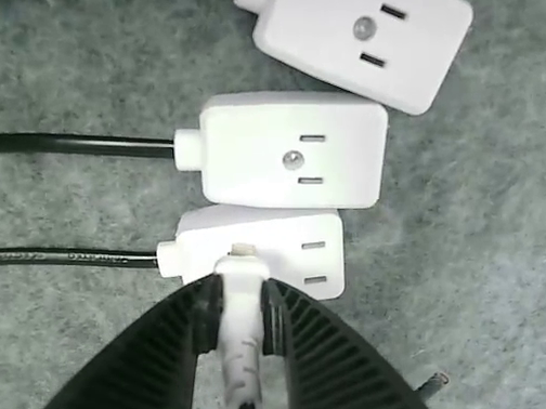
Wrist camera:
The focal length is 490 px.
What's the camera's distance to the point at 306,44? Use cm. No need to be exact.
Approximately 13 cm.
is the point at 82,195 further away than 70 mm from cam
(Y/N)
Y.
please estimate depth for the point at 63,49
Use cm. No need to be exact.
Approximately 14 cm.
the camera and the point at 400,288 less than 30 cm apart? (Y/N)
Y.
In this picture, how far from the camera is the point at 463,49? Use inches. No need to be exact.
Approximately 6 in.
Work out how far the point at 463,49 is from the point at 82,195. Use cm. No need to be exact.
Approximately 12 cm.
